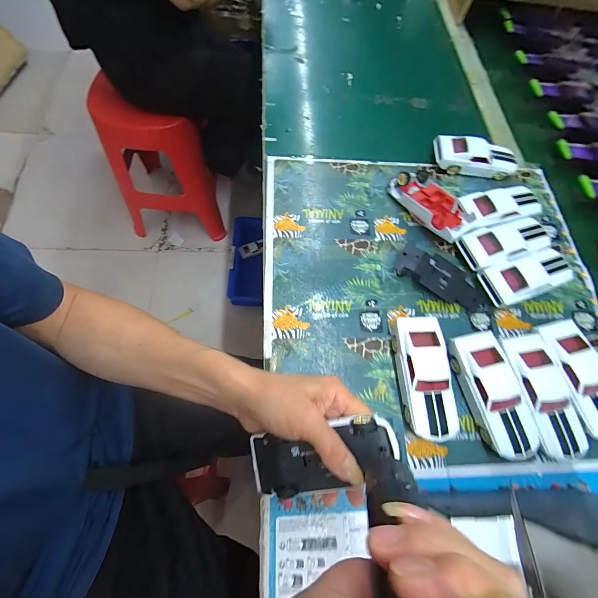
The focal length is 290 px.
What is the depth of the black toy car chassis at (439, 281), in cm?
37.4
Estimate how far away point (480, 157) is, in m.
0.432
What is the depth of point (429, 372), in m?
0.304
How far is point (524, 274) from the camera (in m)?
0.363
